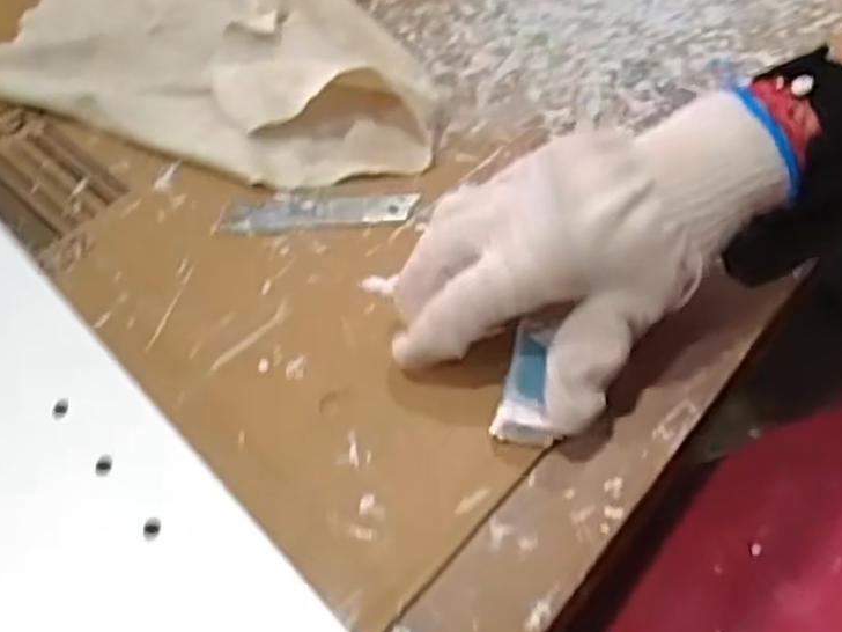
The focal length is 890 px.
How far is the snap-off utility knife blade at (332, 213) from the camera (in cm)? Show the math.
Opposite edges: (224, 217), (418, 203)
Physical size ≈ 9.9 cm
Apparent size = √((418 - 224)² + (217 - 203)²) = 195 px
Depth = focal length · physical size / apparent size = 890 · 9.9 / 195 = 45.2 cm
